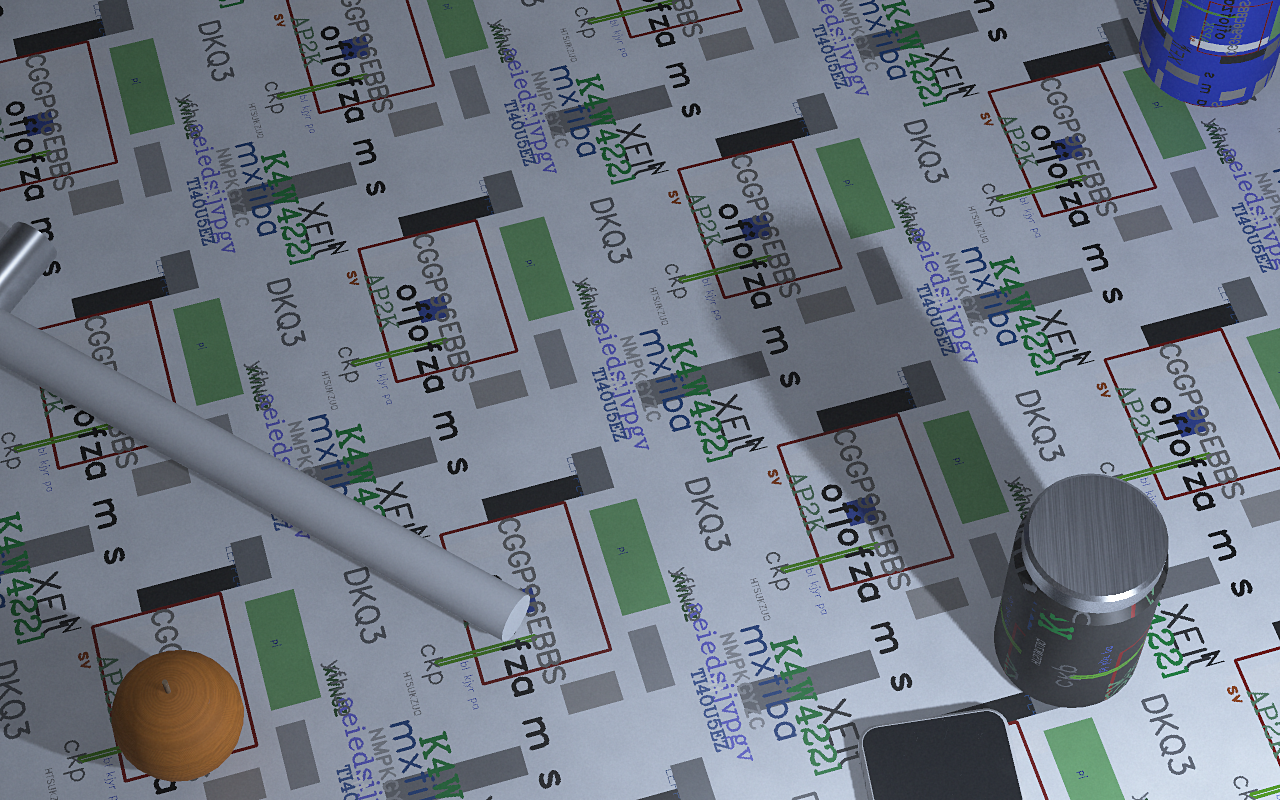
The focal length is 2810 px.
Input: camera to the jar located at 1081,590 distance pls
a) 1.82 m
b) 1.21 m
Output: b) 1.21 m
Input: I want to know how far the jar located at 1081,590 is from the spot at 762,374.
a) 0.13 m
b) 0.96 m
c) 0.25 m
d) 0.49 m
Output: c) 0.25 m
Input: The spot at 1195,92 vs the spot at 1100,661, which is nearer the lens?
a) the spot at 1195,92
b) the spot at 1100,661
Output: b) the spot at 1100,661
Input: From this vantage point, how far off is the spot at 382,283?
a) 2.35 m
b) 0.87 m
c) 1.43 m
Output: c) 1.43 m
